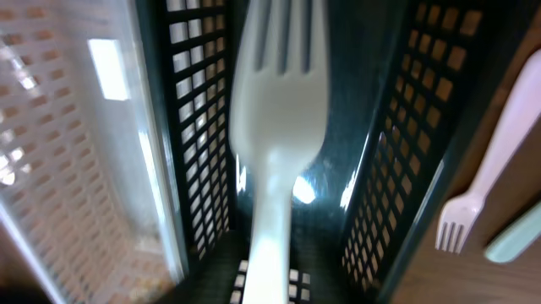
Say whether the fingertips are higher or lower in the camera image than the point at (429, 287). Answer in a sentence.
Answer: The fingertips are higher in the camera image.
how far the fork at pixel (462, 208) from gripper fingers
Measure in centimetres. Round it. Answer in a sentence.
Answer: The fork at pixel (462, 208) lies roughly 19cm from the fingertips.
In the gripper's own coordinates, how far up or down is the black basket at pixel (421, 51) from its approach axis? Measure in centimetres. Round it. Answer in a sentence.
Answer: In the gripper's own frame, the vertical correction needed to align with the black basket at pixel (421, 51) is 6cm up.
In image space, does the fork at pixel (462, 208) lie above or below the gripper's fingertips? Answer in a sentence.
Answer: The fork at pixel (462, 208) appears above the gripper's fingertips in the frame.
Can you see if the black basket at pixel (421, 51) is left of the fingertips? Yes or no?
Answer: No.
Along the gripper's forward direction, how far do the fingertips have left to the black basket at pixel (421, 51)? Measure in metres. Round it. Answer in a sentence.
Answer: In the gripper's forward direction, the gap from the tips to the black basket at pixel (421, 51) measures 0.07m.
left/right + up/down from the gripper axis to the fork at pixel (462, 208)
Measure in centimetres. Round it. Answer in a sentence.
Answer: In the gripper's own frame, pointing the fingers straight at the fork at pixel (462, 208) calls for a shift of 15cm right and 6cm down.
